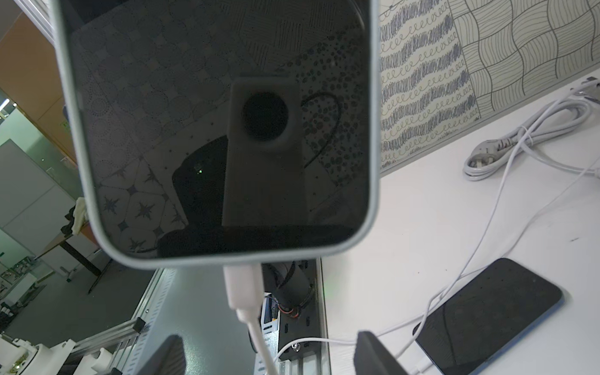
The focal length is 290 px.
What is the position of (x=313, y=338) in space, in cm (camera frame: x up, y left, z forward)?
(-20.9, -1.7, 43.7)

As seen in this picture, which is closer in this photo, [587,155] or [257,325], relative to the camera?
[257,325]

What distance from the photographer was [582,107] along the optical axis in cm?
47.5

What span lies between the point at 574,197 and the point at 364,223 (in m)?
0.467

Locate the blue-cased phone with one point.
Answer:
(215,88)

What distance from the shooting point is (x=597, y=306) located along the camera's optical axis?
31.9 centimetres

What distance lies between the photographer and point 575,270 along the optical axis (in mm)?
351

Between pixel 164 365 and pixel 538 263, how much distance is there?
43.3cm

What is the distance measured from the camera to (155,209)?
0.067 m

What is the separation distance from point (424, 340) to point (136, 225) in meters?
0.387

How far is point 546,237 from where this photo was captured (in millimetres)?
390

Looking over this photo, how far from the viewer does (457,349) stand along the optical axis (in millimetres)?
343

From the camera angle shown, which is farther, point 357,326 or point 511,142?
point 511,142

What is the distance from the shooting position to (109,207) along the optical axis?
66 millimetres

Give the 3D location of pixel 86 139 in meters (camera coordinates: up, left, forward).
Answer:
(0.011, 0.050, 0.062)

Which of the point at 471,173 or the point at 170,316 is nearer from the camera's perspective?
the point at 471,173

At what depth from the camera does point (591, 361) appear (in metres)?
0.291

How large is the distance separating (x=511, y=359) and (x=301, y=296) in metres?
0.270
